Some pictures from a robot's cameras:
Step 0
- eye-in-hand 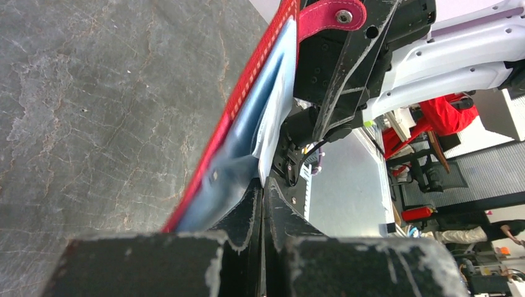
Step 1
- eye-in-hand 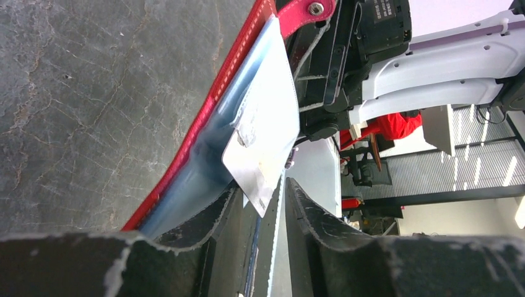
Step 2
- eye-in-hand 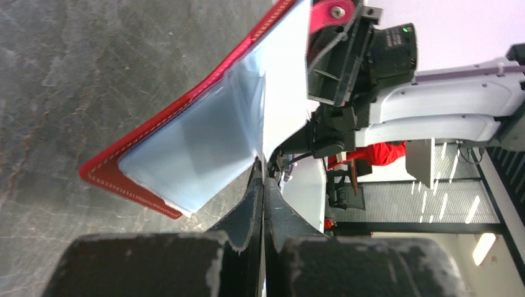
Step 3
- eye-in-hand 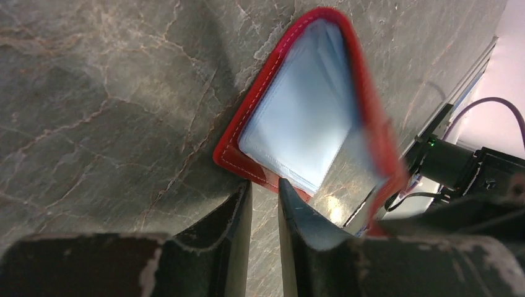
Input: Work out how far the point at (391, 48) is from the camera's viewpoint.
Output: 8in
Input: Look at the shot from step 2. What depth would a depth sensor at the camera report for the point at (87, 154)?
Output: 7in
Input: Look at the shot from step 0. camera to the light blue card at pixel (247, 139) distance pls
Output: 5in
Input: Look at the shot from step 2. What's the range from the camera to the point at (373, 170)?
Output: 151in
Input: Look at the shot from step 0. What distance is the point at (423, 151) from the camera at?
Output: 130in
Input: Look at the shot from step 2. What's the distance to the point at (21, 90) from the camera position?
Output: 5in
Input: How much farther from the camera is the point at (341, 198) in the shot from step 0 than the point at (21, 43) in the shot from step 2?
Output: 18in
